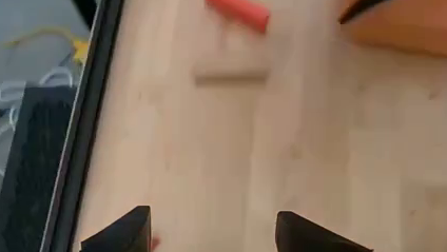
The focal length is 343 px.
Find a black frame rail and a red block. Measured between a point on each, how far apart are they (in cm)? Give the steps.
Black frame rail: pixel (62, 185), depth ≈ 32.3 cm
Red block: pixel (239, 7), depth ≈ 36.8 cm
Gap across the image ≈ 25.7 cm
Depth gap = 36.8 - 32.3 = 4.5 cm
Total distance = √(gap across the image² + depth gap²) = √(25.7² + 4.5²) = 26.1 cm
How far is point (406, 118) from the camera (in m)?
0.340
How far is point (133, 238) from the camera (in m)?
0.081
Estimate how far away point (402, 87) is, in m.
0.349
